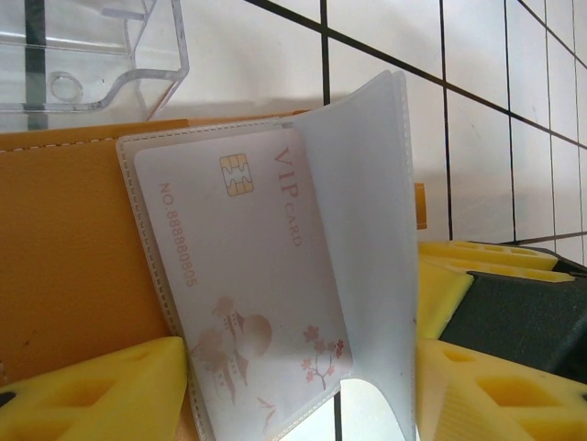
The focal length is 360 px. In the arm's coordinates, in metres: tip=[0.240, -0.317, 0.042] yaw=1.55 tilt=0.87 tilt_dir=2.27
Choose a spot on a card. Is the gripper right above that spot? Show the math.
Card: at (233, 210)
Going straight down, the gripper lands at: (267, 344)
Gap right in the image ≈ -0.012 m
Gap up in the image ≈ 0.037 m
Image right, in the arm's axes = (cos(yaw), sin(yaw)) = (cos(1.55), sin(1.55)) = (0.021, 1.000)
Image up, in the arm's axes = (-sin(yaw), cos(yaw)) = (-1.000, 0.021)
Move = gap right × image right + gap up × image up = -0.012 × (0.021, 1.000) + 0.037 × (-1.000, 0.021) = (-0.037, -0.011) m
New position = tip + move = (0.240, -0.317) + (-0.037, -0.011) = (0.203, -0.328) m
Length of the move = √((-0.037)² + (-0.011)²) = 0.039 m
Lined up (within 0.02 m)? 0.039 ≥ 0.02, so no
